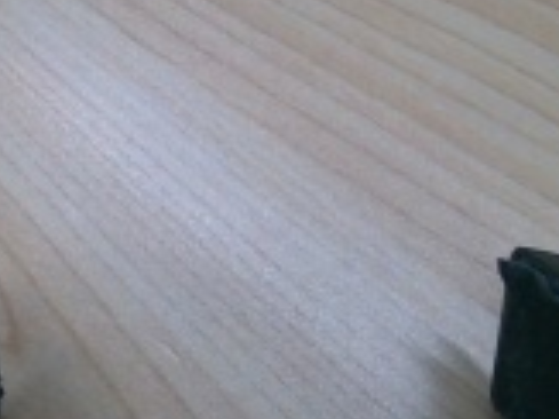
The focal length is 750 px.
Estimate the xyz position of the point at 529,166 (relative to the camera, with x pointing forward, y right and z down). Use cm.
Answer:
(13.5, 4.2, -0.7)

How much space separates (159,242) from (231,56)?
0.04 metres

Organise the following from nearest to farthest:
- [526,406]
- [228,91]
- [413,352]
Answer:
[526,406] → [413,352] → [228,91]

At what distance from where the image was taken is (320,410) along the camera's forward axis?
108 mm

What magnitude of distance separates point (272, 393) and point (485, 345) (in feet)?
0.11

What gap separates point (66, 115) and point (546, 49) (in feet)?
0.30

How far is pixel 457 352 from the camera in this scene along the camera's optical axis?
4.55 inches

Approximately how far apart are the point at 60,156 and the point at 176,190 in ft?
0.07

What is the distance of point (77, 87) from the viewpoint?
0.13 m

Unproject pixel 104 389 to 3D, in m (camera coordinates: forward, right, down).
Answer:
(0.105, -0.026, 0.026)

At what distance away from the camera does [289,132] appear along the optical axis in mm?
134

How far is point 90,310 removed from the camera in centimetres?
11.2

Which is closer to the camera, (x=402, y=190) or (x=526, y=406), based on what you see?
(x=526, y=406)

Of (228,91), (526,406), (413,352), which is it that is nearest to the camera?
(526,406)

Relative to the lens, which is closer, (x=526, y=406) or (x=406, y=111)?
(x=526, y=406)

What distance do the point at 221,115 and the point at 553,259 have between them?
0.212ft

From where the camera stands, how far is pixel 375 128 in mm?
136

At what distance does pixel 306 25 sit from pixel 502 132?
0.04 m

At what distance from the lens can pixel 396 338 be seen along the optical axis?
0.379 ft

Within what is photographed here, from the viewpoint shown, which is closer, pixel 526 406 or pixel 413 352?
pixel 526 406

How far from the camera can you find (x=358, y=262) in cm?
12.2

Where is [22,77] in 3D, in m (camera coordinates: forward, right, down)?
(0.134, -0.047, -0.024)

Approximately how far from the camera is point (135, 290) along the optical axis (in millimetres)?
114
